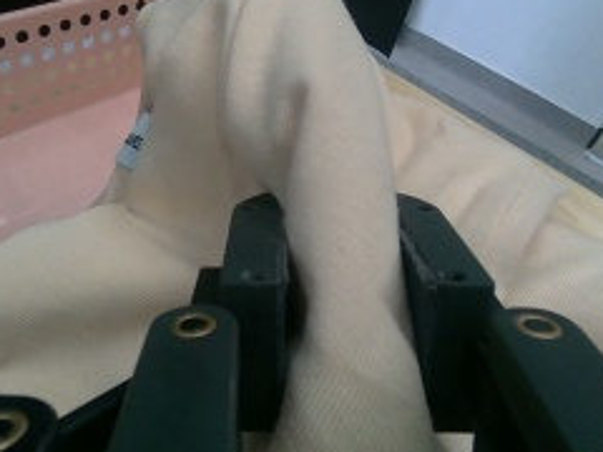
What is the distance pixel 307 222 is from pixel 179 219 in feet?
0.180

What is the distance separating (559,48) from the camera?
1577 mm

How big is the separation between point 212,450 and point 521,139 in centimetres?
169.8

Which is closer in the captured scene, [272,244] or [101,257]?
[272,244]

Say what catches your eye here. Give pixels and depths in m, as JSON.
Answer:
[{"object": "cream cloth", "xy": [307, 159], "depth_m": 0.089}]

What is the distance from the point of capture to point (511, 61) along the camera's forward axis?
1670mm

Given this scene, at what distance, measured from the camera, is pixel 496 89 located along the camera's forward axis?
1.731m

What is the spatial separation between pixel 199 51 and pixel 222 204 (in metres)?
0.035

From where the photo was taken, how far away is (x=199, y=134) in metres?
0.124

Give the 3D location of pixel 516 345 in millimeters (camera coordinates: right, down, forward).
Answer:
(26, 14, 67)

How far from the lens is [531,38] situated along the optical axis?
1600 mm

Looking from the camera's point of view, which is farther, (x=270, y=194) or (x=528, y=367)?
(x=270, y=194)

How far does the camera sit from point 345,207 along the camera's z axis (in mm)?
85

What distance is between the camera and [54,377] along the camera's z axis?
10.8 centimetres

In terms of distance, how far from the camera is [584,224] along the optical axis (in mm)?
413

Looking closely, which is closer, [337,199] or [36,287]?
[337,199]

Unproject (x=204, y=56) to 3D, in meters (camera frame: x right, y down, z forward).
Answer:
(-0.022, -0.038, 0.120)

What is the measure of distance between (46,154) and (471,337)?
1.133 ft
